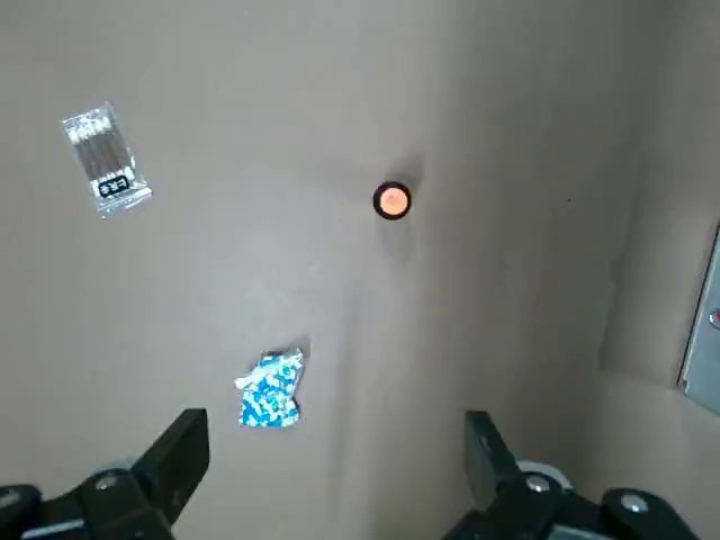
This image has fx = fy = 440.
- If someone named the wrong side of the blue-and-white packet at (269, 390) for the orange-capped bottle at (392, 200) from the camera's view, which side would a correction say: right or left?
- Right.
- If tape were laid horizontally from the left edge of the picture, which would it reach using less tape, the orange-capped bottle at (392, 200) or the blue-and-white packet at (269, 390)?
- The blue-and-white packet.
